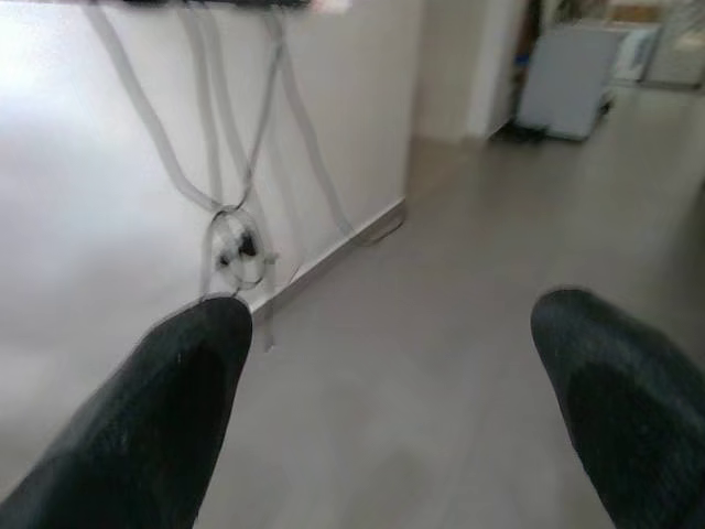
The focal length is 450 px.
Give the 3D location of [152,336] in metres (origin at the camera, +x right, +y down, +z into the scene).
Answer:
(-0.035, 0.013, 0.076)

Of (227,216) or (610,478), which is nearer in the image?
(610,478)

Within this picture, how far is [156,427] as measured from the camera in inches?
2.56

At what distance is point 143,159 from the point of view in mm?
775

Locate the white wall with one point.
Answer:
(100,220)

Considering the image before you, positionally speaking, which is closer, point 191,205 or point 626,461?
point 626,461

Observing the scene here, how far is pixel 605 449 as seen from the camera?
0.244ft

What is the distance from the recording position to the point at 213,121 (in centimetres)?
86.5

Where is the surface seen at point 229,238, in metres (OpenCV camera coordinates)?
(-0.281, -0.054, 1.006)

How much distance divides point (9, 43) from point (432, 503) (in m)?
0.970

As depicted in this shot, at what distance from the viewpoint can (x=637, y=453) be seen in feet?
0.223

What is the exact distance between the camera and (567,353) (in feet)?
0.273

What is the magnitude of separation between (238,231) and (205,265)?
0.108m

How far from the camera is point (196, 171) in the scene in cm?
87.2

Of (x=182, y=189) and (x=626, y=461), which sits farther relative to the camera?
(x=182, y=189)

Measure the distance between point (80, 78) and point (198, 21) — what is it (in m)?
0.232

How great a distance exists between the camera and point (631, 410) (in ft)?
0.226

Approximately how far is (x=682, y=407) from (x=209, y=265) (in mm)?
991
